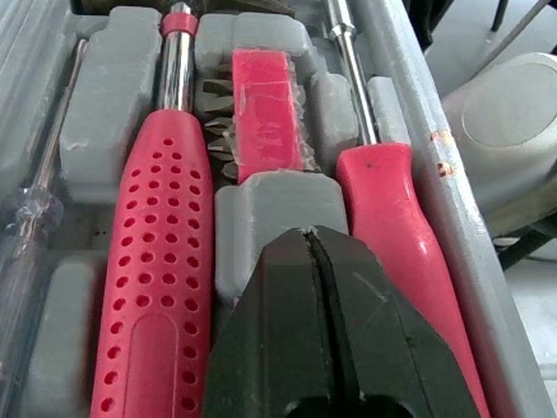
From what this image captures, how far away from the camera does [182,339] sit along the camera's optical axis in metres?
0.09

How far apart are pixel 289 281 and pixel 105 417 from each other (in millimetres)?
39

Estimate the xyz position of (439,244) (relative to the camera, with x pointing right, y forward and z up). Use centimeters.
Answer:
(3.7, 11.5, -0.8)

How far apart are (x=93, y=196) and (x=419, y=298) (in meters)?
0.07

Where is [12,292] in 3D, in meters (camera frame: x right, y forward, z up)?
(-0.050, 0.093, -0.016)

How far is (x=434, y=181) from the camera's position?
0.399 ft

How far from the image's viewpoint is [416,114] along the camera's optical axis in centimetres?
13.6

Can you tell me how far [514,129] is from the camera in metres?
0.20

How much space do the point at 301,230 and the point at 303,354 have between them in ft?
0.13

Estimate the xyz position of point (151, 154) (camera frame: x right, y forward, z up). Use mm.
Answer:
(-29, 112, 12)

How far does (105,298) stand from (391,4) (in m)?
0.13

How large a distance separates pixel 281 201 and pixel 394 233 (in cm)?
2.5

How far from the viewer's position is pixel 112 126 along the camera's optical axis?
119 mm

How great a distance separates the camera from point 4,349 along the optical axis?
0.285 feet

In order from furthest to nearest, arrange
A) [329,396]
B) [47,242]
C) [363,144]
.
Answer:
[363,144]
[47,242]
[329,396]

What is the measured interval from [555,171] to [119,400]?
0.652 ft

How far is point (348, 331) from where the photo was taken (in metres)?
0.06

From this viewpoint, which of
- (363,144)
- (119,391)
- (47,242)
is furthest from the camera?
(363,144)

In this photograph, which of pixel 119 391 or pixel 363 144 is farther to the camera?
pixel 363 144

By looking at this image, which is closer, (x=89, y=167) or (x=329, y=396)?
(x=329, y=396)

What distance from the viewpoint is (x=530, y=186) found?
0.695 ft

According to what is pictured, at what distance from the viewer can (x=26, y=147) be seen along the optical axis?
110 mm

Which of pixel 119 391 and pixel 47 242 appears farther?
pixel 47 242
